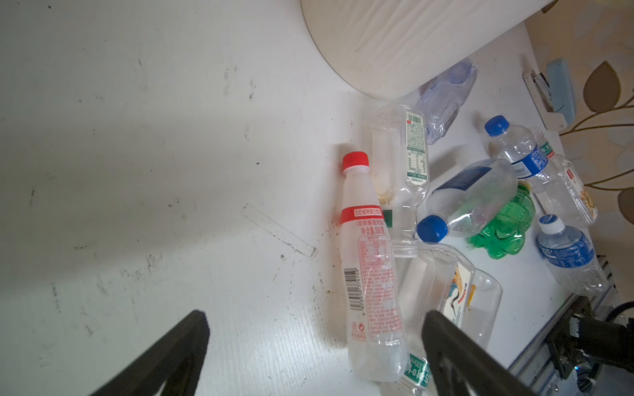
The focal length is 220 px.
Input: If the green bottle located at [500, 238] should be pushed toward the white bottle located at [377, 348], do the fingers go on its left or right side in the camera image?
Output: right
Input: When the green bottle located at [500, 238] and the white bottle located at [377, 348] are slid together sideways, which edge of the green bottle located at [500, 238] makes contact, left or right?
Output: left
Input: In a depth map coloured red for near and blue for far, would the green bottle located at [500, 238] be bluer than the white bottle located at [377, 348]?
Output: yes
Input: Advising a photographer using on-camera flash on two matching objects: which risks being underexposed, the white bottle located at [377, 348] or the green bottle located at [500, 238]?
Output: the green bottle
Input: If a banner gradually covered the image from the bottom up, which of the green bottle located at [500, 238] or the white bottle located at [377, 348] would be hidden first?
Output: the white bottle
